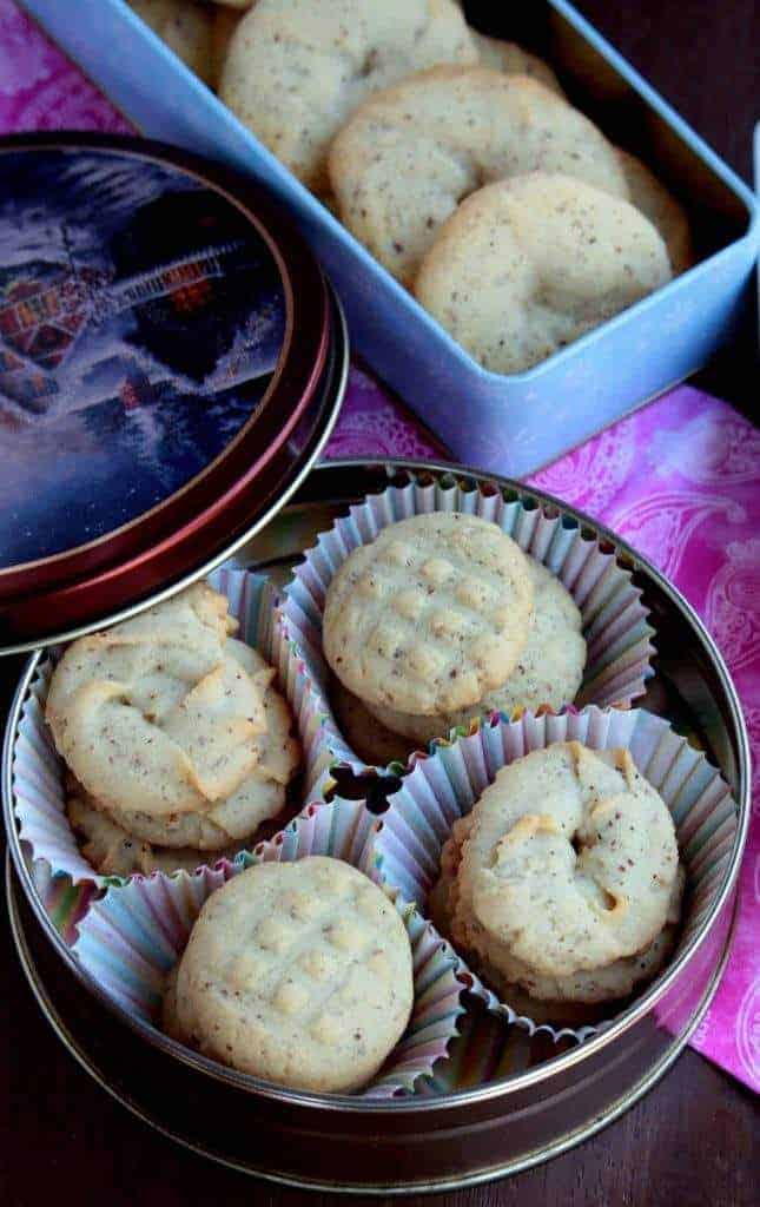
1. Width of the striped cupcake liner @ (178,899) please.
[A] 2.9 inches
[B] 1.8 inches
A
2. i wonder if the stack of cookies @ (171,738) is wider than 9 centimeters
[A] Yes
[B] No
B
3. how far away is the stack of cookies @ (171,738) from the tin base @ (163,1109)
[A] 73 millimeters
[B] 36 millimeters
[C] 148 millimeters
A
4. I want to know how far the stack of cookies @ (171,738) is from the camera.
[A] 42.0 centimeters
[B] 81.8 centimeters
A
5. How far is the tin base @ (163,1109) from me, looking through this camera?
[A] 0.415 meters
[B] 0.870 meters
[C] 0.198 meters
A
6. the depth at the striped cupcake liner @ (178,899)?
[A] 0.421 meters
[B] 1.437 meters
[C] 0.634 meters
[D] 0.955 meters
A
